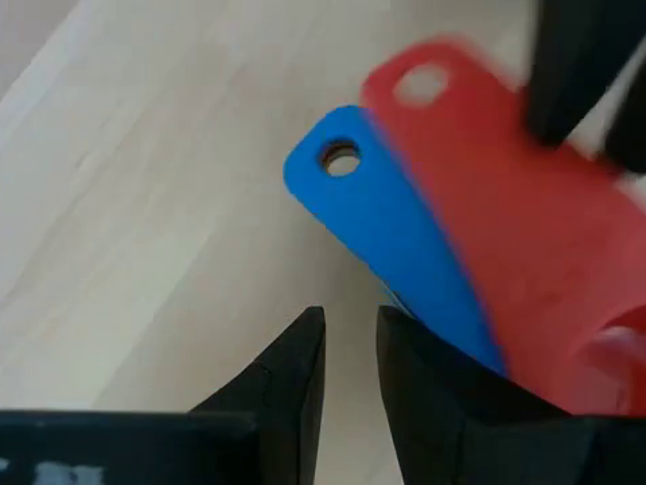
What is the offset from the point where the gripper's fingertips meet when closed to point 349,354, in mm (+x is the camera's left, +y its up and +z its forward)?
(-3, -19, 44)

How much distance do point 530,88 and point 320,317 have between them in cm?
6.4

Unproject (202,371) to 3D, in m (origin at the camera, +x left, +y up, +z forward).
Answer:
(0.042, -0.045, 0.150)

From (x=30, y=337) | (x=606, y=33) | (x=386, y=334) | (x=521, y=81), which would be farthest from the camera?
(x=521, y=81)

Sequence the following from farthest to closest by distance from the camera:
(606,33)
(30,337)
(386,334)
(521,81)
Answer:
(521,81) > (30,337) > (386,334) > (606,33)

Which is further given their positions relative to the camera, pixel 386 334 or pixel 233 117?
pixel 233 117

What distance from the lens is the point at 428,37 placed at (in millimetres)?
169

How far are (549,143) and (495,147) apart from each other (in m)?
0.011

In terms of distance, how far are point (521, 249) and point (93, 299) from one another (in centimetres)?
13.7

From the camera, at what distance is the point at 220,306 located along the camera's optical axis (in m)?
0.153

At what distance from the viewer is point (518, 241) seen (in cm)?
9.1

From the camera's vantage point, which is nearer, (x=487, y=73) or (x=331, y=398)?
(x=487, y=73)

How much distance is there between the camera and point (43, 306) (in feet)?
0.490

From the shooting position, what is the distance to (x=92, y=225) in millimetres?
154

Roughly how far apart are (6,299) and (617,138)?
0.189 m

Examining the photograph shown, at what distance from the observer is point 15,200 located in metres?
0.153

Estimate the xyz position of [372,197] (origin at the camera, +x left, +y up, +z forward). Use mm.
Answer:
(-11, 11, 103)

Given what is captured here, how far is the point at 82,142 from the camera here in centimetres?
15.7

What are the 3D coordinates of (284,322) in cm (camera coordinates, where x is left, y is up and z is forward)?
(1.4, -2.8, 15.4)

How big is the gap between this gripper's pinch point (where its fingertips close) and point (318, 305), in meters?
0.047

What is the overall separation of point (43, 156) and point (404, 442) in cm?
15.5

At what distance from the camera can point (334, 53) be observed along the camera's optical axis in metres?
0.166

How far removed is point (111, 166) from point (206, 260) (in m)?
0.050

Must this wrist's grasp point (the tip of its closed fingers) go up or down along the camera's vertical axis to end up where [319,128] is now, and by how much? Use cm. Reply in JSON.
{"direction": "up", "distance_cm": 5.0}

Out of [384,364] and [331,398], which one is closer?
[384,364]

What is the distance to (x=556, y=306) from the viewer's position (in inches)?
3.46

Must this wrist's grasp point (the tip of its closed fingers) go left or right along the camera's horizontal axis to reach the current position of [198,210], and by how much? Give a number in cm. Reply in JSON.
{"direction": "left", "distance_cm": 5.1}
